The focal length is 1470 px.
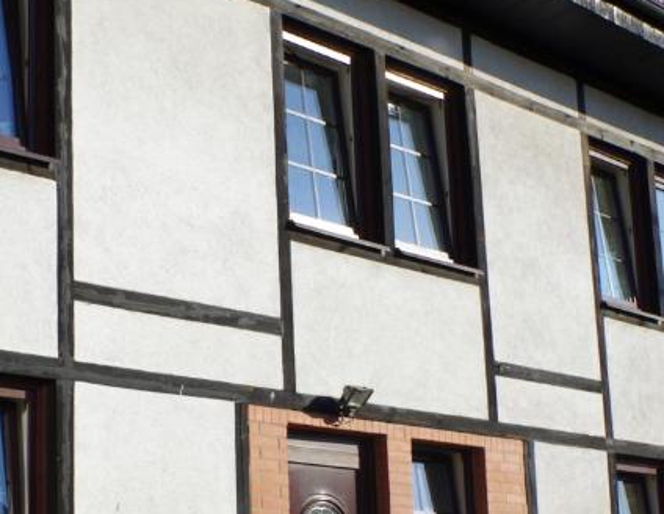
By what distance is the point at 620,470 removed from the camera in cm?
1225

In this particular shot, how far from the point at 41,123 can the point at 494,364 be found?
4.22 metres

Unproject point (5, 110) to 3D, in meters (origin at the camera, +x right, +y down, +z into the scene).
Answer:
(-1.86, -0.84, 8.31)

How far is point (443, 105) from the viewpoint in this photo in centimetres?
1148

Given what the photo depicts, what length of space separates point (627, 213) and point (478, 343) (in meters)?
3.10

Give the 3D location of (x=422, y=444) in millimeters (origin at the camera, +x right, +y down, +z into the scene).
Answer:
(626, 1311, 10364)

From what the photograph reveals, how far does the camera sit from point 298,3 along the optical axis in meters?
10.3

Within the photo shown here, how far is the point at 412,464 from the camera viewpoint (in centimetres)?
1039

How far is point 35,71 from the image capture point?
842 cm

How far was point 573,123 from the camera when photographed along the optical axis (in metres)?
12.7

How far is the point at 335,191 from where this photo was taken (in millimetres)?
10388

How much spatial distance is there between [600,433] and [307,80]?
3791 millimetres

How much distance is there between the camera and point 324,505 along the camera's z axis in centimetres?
957

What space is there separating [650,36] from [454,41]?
81.1 inches

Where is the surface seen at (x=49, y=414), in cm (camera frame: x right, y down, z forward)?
(-153, 85, 784)

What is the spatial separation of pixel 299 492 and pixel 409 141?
310 centimetres

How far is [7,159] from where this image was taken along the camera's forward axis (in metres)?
7.96
